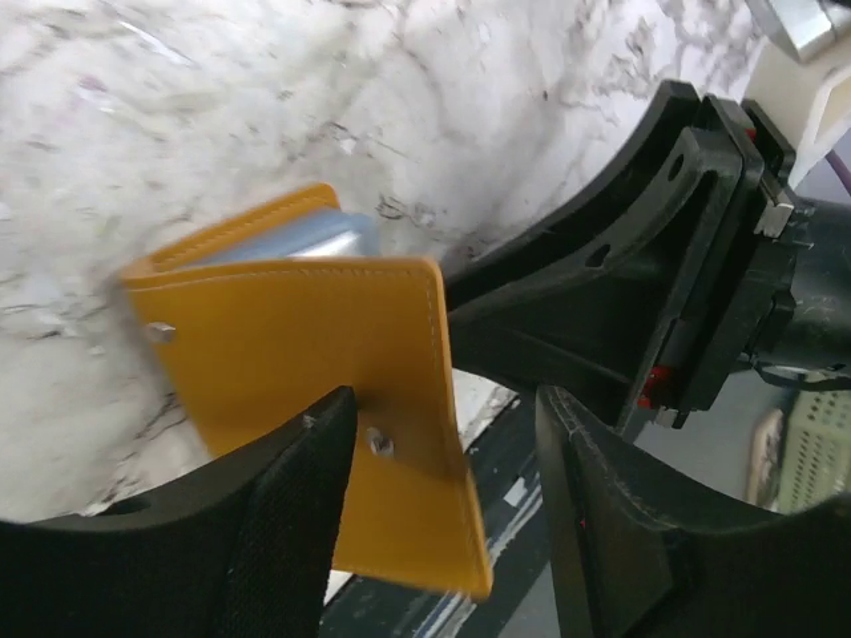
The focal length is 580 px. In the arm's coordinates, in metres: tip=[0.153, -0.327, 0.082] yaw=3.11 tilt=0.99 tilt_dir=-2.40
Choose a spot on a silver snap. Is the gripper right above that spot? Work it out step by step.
Silver snap: at (160, 331)
Going straight down, the gripper lands at: (293, 344)
Error right in the image ~ -0.044 m
Error up in the image ~ 0.015 m
Image right, in the arm's axes = (cos(yaw), sin(yaw)) = (cos(3.11), sin(3.11)) = (-1.000, 0.032)
Image up, in the arm's axes = (-sin(yaw), cos(yaw)) = (-0.032, -1.000)
Move = error right * image right + error up * image up = -0.044 * (-1.000, 0.032) + 0.015 * (-0.032, -1.000) = (0.044, -0.016) m
Goal = tip + move = (0.153, -0.327) + (0.044, -0.016) = (0.197, -0.343) m
Distance to move = sqrt(0.044**2 + (-0.016)**2) = 0.047 m
Lined up (within 0.02 m)? 0.047 >= 0.02, so no
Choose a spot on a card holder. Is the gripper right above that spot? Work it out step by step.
Card holder: at (274, 331)
Going straight down, the gripper lands at: (293, 344)
Error right in the image ~ -0.029 m
Error up in the image ~ 0.017 m
Image right, in the arm's axes = (cos(yaw), sin(yaw)) = (cos(3.11), sin(3.11)) = (-1.000, 0.032)
Image up, in the arm's axes = (-sin(yaw), cos(yaw)) = (-0.032, -1.000)
Move = error right * image right + error up * image up = -0.029 * (-1.000, 0.032) + 0.017 * (-0.032, -1.000) = (0.028, -0.018) m
Goal = tip + move = (0.153, -0.327) + (0.028, -0.018) = (0.181, -0.345) m
Distance to move = sqrt(0.028**2 + (-0.018)**2) = 0.033 m
Lined up (within 0.02 m)? 0.033 >= 0.02, so no
